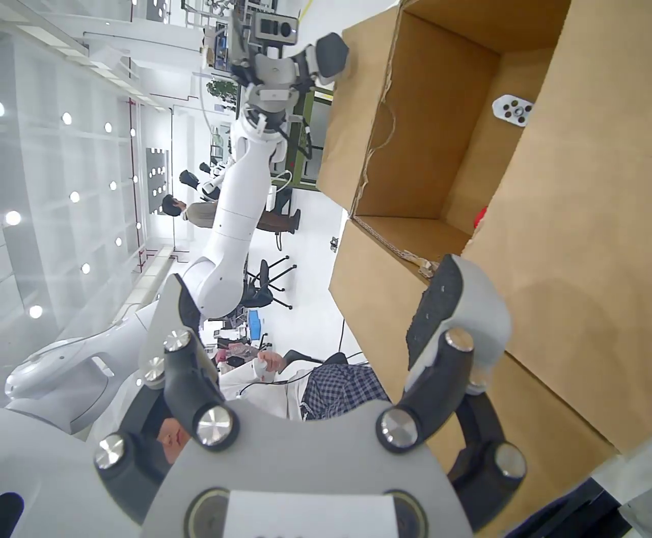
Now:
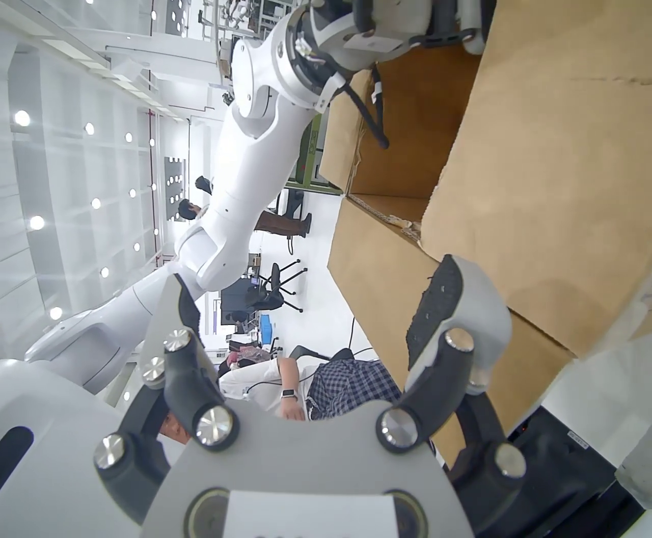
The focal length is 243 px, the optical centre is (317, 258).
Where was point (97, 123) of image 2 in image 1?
[74, 112]
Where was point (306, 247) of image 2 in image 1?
[295, 244]
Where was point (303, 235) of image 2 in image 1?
[292, 231]
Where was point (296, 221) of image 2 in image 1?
[285, 217]
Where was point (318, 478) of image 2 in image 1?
on the gripper
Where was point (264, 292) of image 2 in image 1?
[253, 289]
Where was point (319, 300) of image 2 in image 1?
[308, 296]
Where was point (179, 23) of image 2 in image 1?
[161, 8]
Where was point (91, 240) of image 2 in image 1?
[70, 236]
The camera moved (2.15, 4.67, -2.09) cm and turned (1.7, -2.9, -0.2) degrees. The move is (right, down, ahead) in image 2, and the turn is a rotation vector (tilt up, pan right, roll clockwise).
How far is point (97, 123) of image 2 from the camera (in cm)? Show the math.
Match in image 1: (74, 112)
Lens distortion: too large to triangulate
Estimated depth ≈ 441.9 cm
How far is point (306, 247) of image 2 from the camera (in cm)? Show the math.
Match in image 1: (295, 244)
Lens distortion: small
With the camera's turn undone = (295, 244) rotated by (-1.7, 2.9, 0.2) degrees = (307, 251)
Disparity in y = 251 - 247 = 4 px, too small to triangulate
Estimated depth ≈ 325.0 cm
